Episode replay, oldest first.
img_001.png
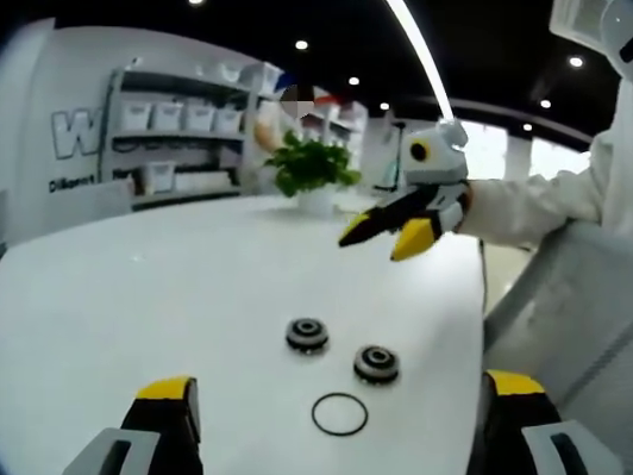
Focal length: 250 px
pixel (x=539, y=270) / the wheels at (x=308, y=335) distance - 0.308 m
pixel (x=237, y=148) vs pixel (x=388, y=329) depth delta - 2.613 m
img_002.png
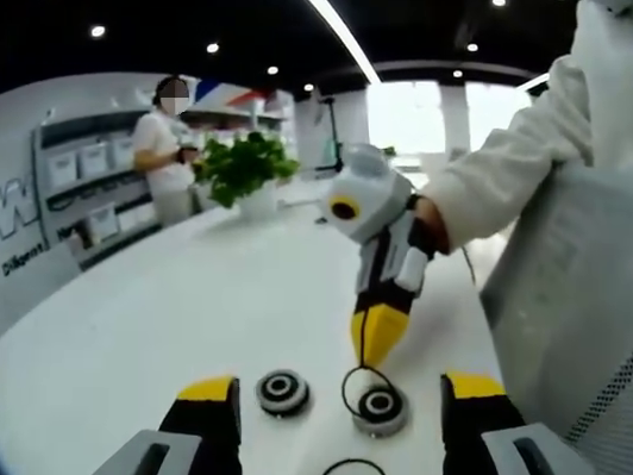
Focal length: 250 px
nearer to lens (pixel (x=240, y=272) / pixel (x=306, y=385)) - pixel (x=306, y=385)
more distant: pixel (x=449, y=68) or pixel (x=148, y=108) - pixel (x=449, y=68)
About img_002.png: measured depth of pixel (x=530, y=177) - 0.194 m
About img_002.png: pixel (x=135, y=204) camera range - 2.198 m
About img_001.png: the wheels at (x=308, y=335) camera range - 0.230 m
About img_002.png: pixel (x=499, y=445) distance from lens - 0.038 m
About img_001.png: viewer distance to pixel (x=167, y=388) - 0.076 m
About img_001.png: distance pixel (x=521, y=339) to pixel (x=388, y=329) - 0.178 m
